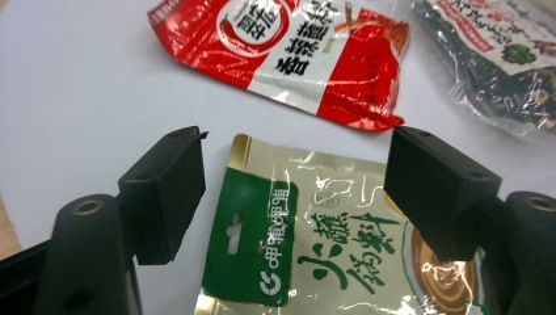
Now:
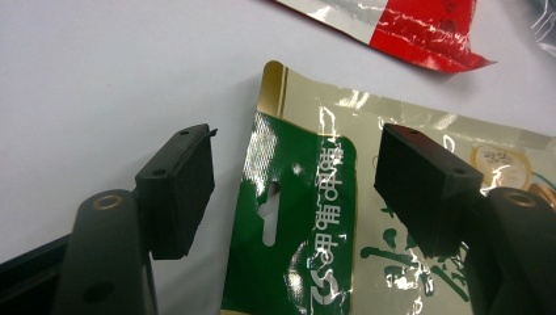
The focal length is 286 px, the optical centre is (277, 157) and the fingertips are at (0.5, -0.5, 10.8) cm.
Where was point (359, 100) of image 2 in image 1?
[306, 156]
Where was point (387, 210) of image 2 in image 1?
[317, 231]
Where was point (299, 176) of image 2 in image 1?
[257, 209]
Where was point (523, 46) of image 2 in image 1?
[445, 106]
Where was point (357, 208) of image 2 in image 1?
[295, 230]
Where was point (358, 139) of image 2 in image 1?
[301, 184]
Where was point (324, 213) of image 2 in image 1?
[273, 234]
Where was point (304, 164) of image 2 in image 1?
[260, 201]
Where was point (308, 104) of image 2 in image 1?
[266, 160]
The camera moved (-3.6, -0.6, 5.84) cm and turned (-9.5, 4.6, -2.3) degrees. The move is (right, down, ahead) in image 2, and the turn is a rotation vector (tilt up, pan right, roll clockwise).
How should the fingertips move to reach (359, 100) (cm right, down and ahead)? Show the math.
In image 1: (306, 156)
Lens distortion: small
Without the rotation = (306, 156) rotated by (9.5, -4.6, 2.3) degrees = (284, 109)
Shift in x = 284 - 359 = -75 px
Pixels from centre = 284 - 277 = 7 px
Depth = (focal length × move right - pixels from centre × move ahead) / shift = (286 × (-3.6) - 7 × 5.84) / (-75) = (-1029.6 - 40.88) / (-75) = -1070.48 / (-75) = 14.3 cm
Right of the camera = (x - centre x) × depth / focal length = (359 - 277) × 14.3 / 286 = 4.1 cm
Down from the camera = (y - centre y) × depth / focal length = (100 - 157) × 14.3 / 286 = -2.9 cm
From the fingertips = (right, down, depth) - fingertips = (4.1, -2.9, 14.3) - (0.5, -0.5, 10.8) = (3.6, -2.4, 3.5) cm
Between the fingers? no
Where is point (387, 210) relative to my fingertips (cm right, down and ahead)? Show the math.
In image 1: (317, 231)
Lens distortion: small
Without the rotation = (317, 231) rotated by (9.5, -4.6, 2.3) degrees = (291, 183)
Shift in x = 291 - 387 = -96 px
Pixels from centre = 291 - 277 = 14 px
Depth = (focal length × move right - pixels from centre × move ahead) / shift = (286 × (-3.6) - 14 × 5.84) / (-96) = (-1029.6 - 81.76) / (-96) = -1111.36 / (-96) = 11.6 cm
Right of the camera = (x - centre x) × depth / focal length = (387 - 277) × 11.6 / 286 = 4.5 cm
Down from the camera = (y - centre y) × depth / focal length = (210 - 157) × 11.6 / 286 = 2.1 cm
From the fingertips = (right, down, depth) - fingertips = (4.5, 2.1, 11.6) - (0.5, -0.5, 10.8) = (4.0, 2.6, 0.8) cm
Between the fingers? no
